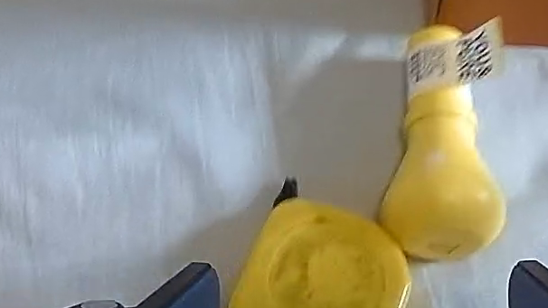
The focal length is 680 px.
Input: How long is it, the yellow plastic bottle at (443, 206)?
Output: Physically, the yellow plastic bottle at (443, 206) is about 5.7 cm in length.
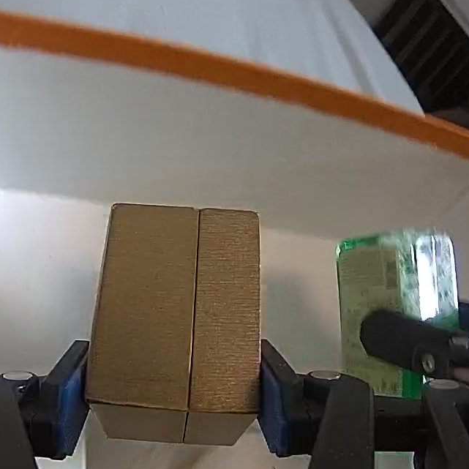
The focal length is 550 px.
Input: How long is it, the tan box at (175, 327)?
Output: Physically, the tan box at (175, 327) is about 6.3 cm in length.
